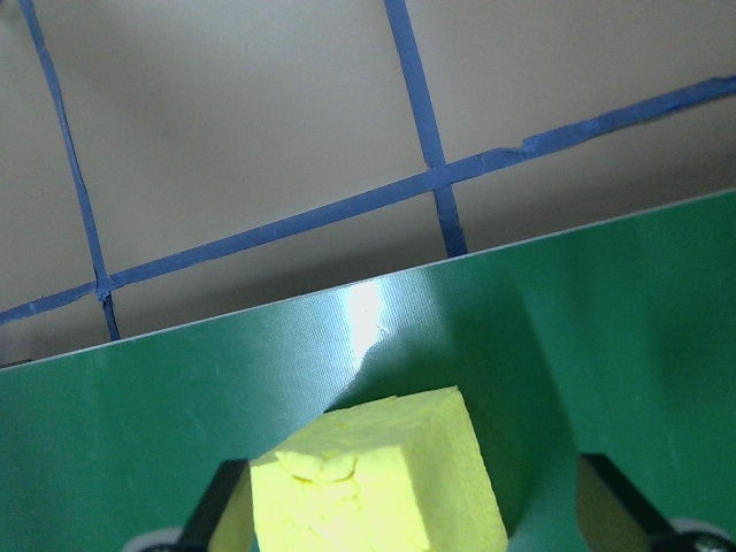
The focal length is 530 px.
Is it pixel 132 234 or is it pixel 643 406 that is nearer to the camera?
pixel 643 406

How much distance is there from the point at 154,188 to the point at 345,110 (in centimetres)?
14.0

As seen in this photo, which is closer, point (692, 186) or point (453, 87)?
point (692, 186)

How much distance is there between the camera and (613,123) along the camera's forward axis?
22.8cm

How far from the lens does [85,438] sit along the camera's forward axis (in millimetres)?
281

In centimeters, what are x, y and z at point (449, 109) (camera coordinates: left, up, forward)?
(-3.7, 8.0, 25.6)

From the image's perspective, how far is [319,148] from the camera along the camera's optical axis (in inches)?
11.28

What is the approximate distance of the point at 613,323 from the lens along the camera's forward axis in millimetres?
173

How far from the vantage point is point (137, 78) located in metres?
0.33

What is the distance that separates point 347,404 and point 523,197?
4.85 inches

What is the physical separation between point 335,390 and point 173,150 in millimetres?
197

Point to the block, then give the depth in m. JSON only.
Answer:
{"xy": [374, 482], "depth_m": 0.145}

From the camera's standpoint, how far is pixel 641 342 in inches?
6.72

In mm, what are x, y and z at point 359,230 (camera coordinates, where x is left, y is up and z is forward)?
(7, 24, 282)

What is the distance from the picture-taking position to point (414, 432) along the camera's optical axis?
0.15m

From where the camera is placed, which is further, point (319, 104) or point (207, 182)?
point (207, 182)

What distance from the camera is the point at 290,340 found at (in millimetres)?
223

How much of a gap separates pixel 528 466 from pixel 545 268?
71 mm
